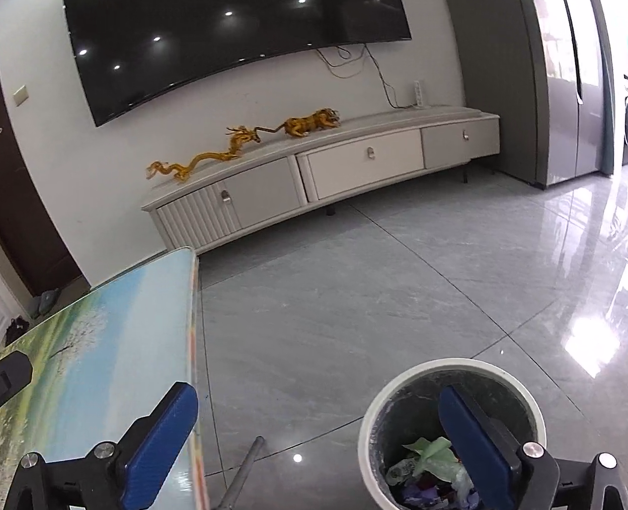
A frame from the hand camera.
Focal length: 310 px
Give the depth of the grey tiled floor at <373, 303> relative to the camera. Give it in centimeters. 91.9 cm.
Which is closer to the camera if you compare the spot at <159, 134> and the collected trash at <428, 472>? The collected trash at <428, 472>.
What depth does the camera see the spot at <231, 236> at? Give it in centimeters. 124.9 cm.
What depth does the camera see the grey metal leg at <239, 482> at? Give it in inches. 14.6 in.
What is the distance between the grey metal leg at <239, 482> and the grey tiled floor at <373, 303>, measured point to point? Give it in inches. 25.9 in.
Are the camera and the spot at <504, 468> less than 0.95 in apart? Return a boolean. False
